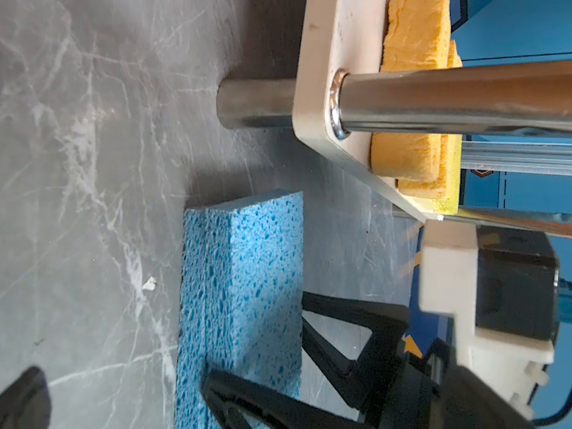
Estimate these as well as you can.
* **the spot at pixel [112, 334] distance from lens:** 0.17 meters
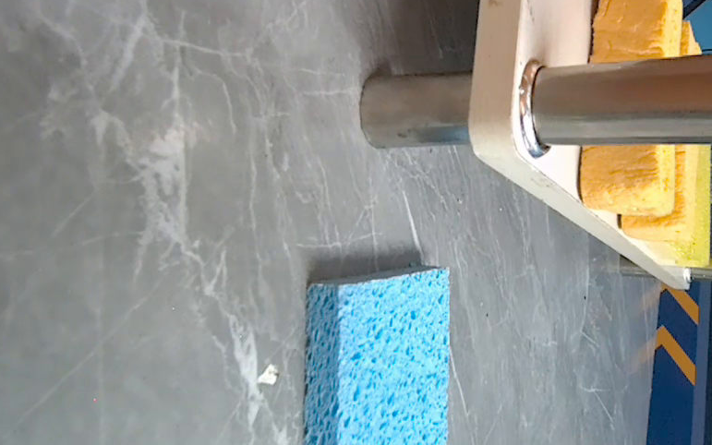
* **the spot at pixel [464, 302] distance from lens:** 0.31 meters
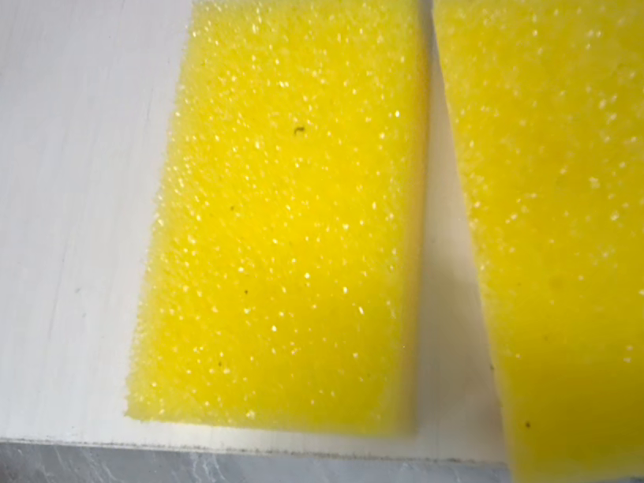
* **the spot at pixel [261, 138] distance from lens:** 0.14 meters
